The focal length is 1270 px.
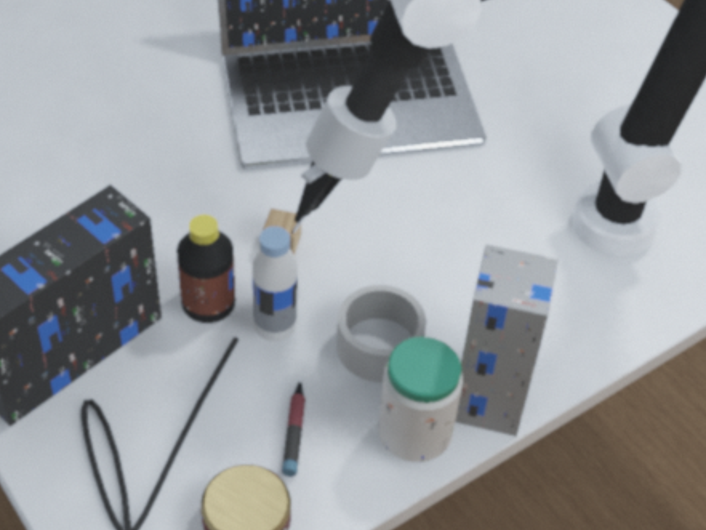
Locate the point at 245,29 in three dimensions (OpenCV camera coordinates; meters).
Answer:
(-0.137, -0.301, 1.618)

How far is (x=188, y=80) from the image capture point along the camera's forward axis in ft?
5.290

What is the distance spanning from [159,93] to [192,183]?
16.4 centimetres

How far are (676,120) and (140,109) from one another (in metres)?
0.649

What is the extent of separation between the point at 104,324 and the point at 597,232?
0.553m

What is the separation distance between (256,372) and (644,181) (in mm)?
457

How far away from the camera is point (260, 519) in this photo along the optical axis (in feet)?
3.870

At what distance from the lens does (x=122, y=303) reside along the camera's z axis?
1292mm

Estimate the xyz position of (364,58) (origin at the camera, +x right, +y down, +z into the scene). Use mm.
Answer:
(14, -265, 1634)

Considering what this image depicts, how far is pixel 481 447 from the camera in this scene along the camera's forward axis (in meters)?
1.283

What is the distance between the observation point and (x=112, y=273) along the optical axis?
1248 mm

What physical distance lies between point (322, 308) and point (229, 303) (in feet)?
0.336

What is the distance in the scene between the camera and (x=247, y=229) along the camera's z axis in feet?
4.772

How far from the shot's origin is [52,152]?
1.520 m

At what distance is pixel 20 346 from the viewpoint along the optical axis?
1203 mm

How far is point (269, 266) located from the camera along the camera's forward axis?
4.169ft

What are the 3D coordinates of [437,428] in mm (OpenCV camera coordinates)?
(80, 155, 1221)
